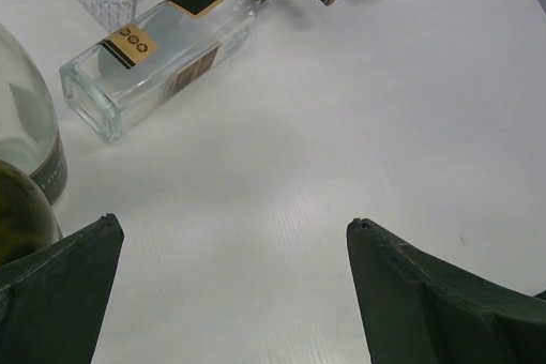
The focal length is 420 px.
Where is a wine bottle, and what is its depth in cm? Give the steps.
Position in the image: (145, 62)
Edges: (154, 6), (203, 73)
Span in the image = √((203 - 154)² + (73 - 6)²) = 83 px
Physical span ≈ 7.6 cm
Depth = focal length · physical span / span in the image = 420 · 7.6 / 83 = 38.5 cm
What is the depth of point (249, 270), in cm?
39.0
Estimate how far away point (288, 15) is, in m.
0.52
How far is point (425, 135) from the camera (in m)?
0.52
